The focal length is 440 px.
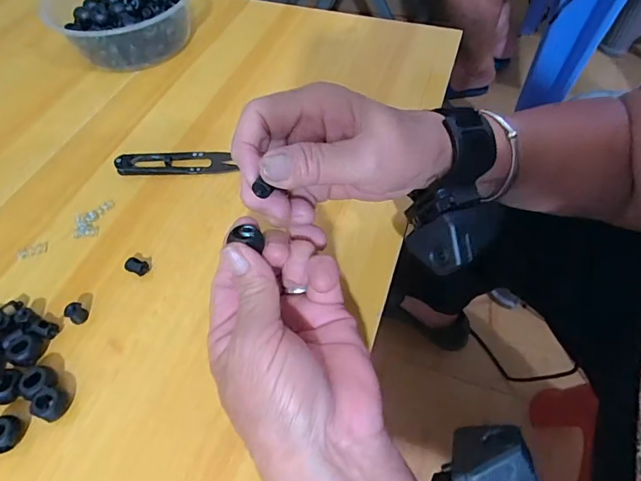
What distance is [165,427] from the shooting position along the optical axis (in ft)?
0.801

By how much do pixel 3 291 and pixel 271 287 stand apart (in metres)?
0.203

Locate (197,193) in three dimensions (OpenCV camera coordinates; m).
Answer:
(-0.093, -0.037, 0.332)

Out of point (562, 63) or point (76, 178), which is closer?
point (76, 178)

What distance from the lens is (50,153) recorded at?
35.3 centimetres

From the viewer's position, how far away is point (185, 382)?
25.5 centimetres

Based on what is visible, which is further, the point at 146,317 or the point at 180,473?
the point at 146,317

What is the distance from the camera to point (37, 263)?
0.996ft

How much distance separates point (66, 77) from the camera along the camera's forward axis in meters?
0.415

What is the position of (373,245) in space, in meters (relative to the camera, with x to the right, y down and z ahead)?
(0.037, 0.002, 0.299)

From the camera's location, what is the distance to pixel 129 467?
9.32 inches

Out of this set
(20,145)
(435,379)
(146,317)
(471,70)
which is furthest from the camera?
(471,70)

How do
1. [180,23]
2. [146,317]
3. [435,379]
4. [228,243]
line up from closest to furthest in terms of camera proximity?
[228,243] < [146,317] < [180,23] < [435,379]

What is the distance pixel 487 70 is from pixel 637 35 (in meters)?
0.402

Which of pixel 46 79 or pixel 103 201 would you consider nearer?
pixel 103 201

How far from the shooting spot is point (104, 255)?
305 millimetres

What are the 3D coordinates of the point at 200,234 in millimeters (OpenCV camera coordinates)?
(-85, -6, 315)

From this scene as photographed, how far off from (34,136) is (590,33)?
856 millimetres

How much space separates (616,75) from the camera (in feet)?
3.203

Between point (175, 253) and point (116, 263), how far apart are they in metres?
0.038

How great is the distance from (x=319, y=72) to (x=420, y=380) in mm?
520

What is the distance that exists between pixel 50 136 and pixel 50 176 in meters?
0.046

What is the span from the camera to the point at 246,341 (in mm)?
187
